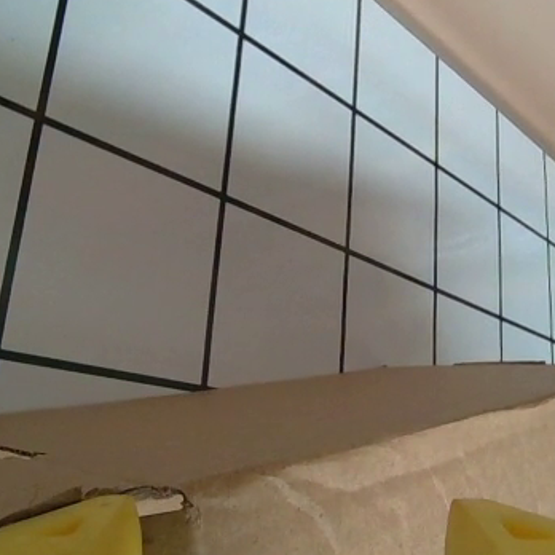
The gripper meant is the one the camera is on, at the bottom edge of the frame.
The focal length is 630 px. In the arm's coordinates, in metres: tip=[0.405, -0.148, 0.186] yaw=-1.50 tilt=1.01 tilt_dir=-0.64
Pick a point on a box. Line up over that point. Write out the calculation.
Box: pixel (294, 498)
Spot straight below the gripper: (241, 522)
Gap right in the picture ≈ 0.012 m
Gap up in the picture ≈ 0.003 m
Picture right, in the arm's axes = (cos(yaw), sin(yaw)) = (cos(-1.50), sin(-1.50)) = (0.071, -0.997)
Picture up, in the arm's axes = (-sin(yaw), cos(yaw)) = (0.997, 0.071)
Move = gap right × picture right + gap up × picture up = 0.012 × (0.071, -0.997) + 0.003 × (0.997, 0.071) = (0.004, -0.012) m
Goal = tip + move = (0.405, -0.148) + (0.004, -0.012) = (0.409, -0.160) m
Length of the move = √(0.004² + (-0.012)²) = 0.013 m
Lined up already (within 0.02 m)? 0.013 < 0.02, so yes
